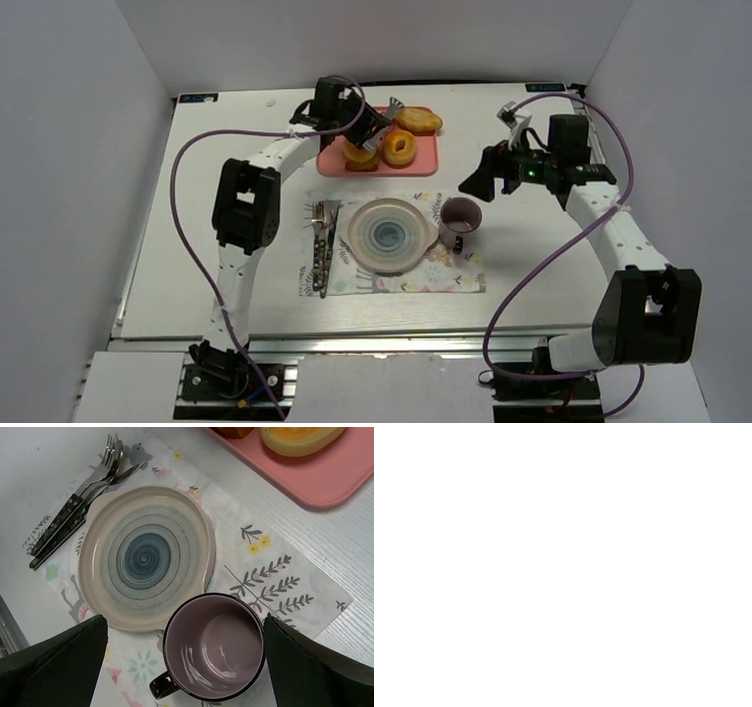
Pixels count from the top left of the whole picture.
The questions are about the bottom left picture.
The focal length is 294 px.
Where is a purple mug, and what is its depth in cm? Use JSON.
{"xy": [212, 646], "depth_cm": 32.1}
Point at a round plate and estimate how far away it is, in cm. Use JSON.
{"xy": [145, 556], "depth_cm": 37.1}
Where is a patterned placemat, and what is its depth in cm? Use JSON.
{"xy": [287, 586], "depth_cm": 31.1}
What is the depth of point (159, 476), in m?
0.395
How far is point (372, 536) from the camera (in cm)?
29.2
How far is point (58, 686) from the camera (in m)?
0.096
